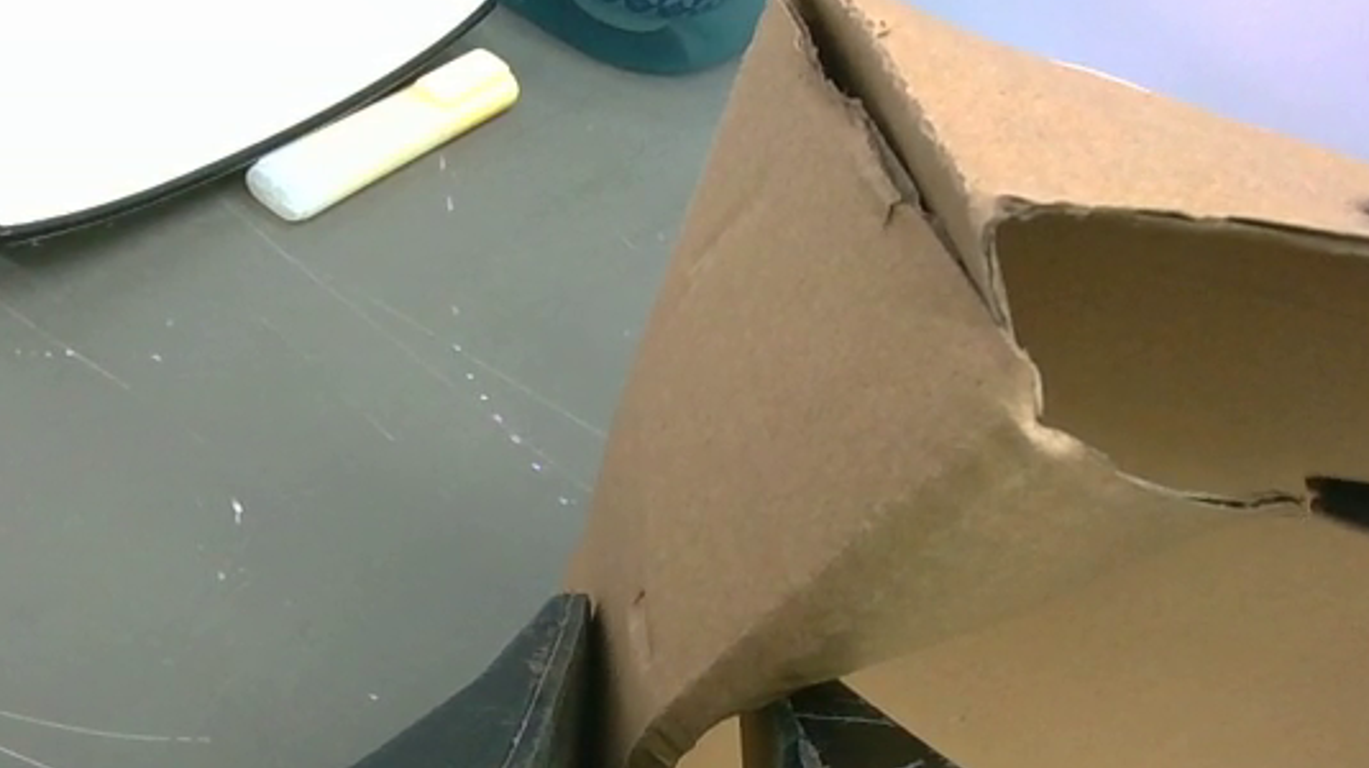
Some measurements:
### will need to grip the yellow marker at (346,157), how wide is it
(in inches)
0.9 in

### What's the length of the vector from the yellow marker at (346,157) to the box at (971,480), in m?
0.301 m

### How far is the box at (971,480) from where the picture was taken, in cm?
7.3 cm

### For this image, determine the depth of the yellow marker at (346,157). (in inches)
12.8 in

